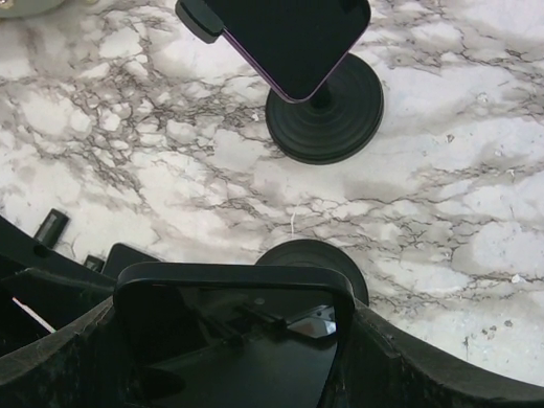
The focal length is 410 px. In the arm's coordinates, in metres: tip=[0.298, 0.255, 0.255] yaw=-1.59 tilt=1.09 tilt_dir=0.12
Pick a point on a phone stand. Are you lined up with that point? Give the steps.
Phone stand: at (323, 130)
Going straight down, the gripper lands at: (235, 306)
Gap right in the picture ~ 0.017 m
Gap up in the picture ~ 0.177 m
Picture right, in the arm's axes = (cos(yaw), sin(yaw)) = (cos(-1.59), sin(-1.59)) = (-0.019, -1.000)
Picture up, in the arm's axes = (-sin(yaw), cos(yaw)) = (1.000, -0.019)
Move = gap right * picture right + gap up * picture up = 0.017 * (-0.019, -1.000) + 0.177 * (1.000, -0.019) = (0.177, -0.020) m
Goal = tip + move = (0.298, 0.255) + (0.177, -0.020) = (0.475, 0.235) m
Length of the move = sqrt(0.177**2 + (-0.020)**2) = 0.178 m
Lined up (within 0.02 m)? 0.178 >= 0.02, so no
